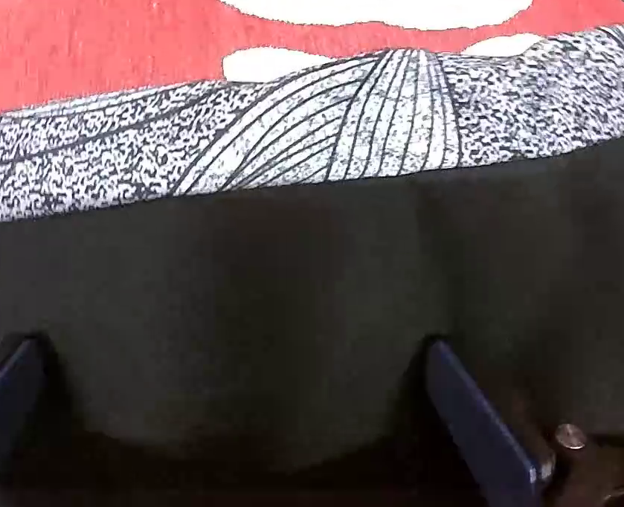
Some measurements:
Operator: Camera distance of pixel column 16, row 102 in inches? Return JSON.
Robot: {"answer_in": 4.8}
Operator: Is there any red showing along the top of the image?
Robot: Yes, there's red fabric along the top.
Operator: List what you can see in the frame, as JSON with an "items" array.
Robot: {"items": ["red fabric with white shapes", "black and white patterned fabric", "large black surface", "two dark blue gripper fingers", "small round metal piece"]}
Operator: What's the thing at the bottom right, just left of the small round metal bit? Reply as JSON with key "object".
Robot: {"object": "dark blue gripper finger"}
